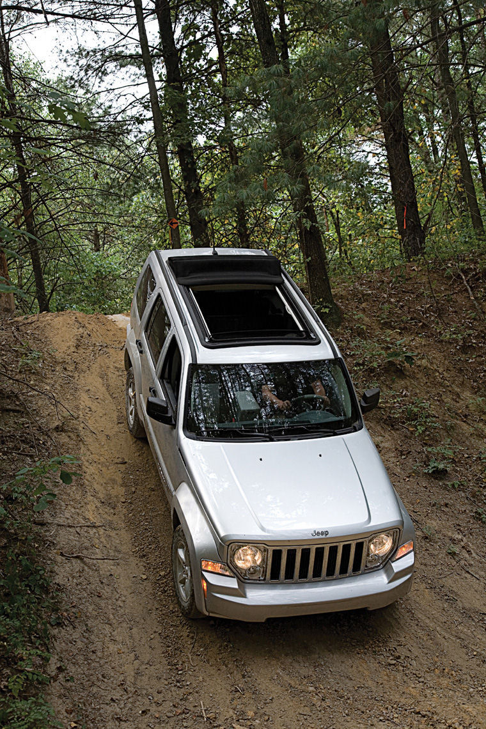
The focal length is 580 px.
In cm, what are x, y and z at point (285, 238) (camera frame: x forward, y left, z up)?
(1141, -84, 248)

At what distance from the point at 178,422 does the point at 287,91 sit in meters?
5.94

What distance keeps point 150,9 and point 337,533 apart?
39.6 feet

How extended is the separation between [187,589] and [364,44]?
308 inches

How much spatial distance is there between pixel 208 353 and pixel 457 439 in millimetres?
4289

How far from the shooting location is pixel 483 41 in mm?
8414

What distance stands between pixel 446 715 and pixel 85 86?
13.1 metres

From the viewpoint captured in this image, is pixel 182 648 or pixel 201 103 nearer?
pixel 182 648

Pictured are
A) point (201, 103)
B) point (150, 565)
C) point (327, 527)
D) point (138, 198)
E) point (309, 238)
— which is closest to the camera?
point (327, 527)

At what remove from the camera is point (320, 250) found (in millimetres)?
10617

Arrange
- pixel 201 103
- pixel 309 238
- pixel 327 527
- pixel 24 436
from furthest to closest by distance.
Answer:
pixel 201 103 > pixel 309 238 > pixel 24 436 > pixel 327 527

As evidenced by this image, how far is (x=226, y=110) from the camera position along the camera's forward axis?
477 inches

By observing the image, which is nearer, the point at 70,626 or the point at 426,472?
the point at 70,626

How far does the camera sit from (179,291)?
20.5 feet

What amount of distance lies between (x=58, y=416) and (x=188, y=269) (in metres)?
2.69

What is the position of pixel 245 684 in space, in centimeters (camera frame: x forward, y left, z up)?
(410, -2, -227)

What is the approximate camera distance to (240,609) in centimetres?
410

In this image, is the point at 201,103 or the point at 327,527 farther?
the point at 201,103

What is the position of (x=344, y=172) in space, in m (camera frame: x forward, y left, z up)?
(9.10, -1.60, 3.01)

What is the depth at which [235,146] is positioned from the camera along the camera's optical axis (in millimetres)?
12945

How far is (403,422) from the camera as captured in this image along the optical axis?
26.9 ft

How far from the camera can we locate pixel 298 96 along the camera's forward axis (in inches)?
340

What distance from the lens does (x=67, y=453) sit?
22.5ft
